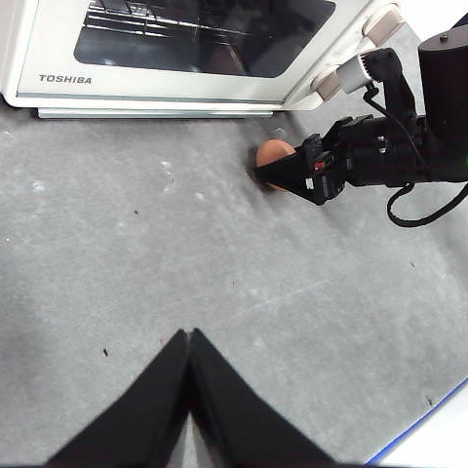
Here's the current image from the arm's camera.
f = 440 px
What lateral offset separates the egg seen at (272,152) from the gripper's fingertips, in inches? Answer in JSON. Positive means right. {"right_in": 3.3}
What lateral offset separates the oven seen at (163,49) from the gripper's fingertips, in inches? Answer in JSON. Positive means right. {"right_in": -0.9}
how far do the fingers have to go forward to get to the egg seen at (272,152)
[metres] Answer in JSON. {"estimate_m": 0.352}
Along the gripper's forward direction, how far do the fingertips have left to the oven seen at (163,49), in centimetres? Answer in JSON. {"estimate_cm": 27.6}
